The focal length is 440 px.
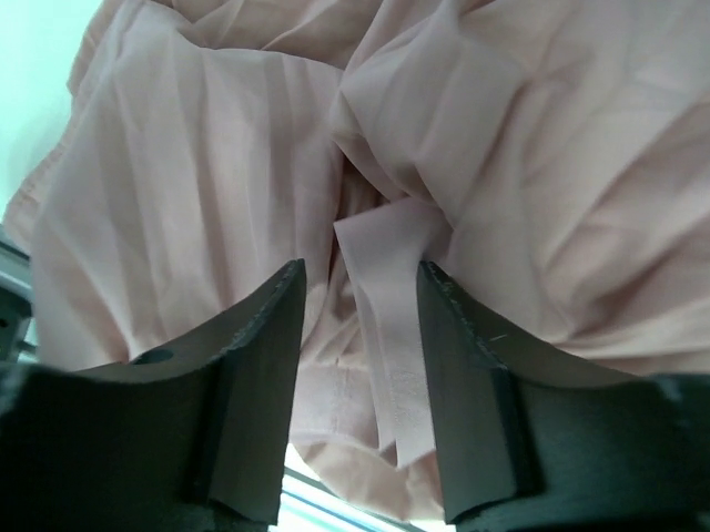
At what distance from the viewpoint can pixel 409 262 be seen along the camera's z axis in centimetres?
16.2

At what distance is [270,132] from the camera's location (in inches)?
6.56

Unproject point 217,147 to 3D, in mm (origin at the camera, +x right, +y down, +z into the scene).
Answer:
(-53, -51, 172)

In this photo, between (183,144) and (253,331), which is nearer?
(253,331)

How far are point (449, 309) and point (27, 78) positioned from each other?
0.270 meters

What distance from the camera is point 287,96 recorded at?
16.9cm

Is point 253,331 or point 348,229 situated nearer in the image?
point 253,331

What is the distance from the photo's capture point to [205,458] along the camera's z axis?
0.234 feet

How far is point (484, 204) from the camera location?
143mm

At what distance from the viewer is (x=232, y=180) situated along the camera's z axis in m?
0.173

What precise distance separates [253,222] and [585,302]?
0.124 meters

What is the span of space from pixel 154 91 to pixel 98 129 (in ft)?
0.099

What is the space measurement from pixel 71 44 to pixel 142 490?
266 millimetres

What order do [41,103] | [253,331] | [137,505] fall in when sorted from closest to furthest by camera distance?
[137,505], [253,331], [41,103]

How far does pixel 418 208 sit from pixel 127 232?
0.399ft

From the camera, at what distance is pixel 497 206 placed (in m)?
0.141

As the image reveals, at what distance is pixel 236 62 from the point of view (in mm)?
166

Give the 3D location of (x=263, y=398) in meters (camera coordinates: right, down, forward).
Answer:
(-0.021, 0.028, 0.102)

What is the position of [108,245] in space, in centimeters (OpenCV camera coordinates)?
(-10.3, -1.4, 18.6)

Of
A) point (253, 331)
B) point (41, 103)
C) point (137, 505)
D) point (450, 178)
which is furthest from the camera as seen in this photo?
point (41, 103)

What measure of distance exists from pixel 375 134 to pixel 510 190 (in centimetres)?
4.8

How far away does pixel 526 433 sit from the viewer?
6.0 centimetres
